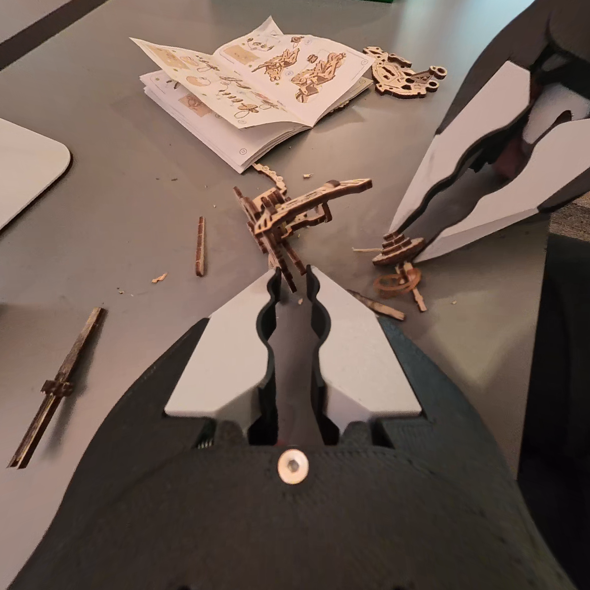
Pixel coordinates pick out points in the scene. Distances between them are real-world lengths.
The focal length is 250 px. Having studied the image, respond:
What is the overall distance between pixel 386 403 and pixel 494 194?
0.14m

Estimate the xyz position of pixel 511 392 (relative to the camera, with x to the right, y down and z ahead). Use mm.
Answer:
(131, 59, 149)

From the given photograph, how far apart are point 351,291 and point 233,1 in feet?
1.43

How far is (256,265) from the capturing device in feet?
0.60

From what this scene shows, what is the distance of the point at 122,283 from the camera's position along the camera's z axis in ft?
0.59

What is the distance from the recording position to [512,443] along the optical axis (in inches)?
5.49

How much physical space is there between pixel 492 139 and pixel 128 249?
0.25 m

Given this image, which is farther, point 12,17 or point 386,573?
point 12,17

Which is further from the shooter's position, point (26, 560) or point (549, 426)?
point (549, 426)

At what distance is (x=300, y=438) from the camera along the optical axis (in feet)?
0.47

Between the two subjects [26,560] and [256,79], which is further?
[256,79]

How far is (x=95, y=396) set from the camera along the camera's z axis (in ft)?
0.50

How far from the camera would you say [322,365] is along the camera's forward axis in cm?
7.5

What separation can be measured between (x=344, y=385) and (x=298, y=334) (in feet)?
0.32

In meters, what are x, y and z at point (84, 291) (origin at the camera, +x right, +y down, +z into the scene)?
(-0.152, -0.003, 0.179)

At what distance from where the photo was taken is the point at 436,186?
0.489 ft

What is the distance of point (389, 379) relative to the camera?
0.07 m

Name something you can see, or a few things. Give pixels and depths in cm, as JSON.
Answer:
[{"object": "short stick", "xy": [200, 245], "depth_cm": 18.6}, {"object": "open instruction booklet", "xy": [255, 96], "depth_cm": 23.2}, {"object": "grey table", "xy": [112, 207], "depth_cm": 20.6}, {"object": "axle rod", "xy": [54, 386], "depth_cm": 14.3}, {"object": "white board", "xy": [29, 166], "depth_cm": 22.0}]
